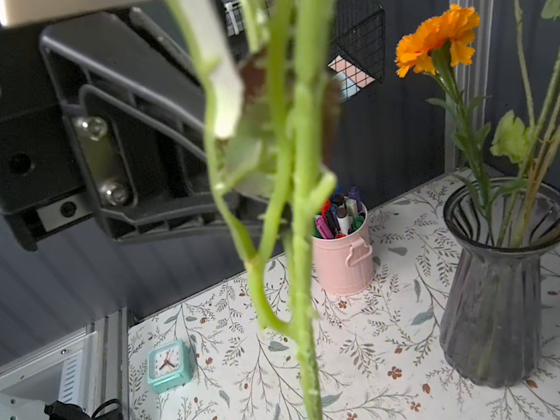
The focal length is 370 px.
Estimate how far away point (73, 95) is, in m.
0.115
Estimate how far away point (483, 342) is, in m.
0.394
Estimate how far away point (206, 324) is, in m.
0.640
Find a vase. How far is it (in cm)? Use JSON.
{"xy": [492, 317], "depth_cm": 37.2}
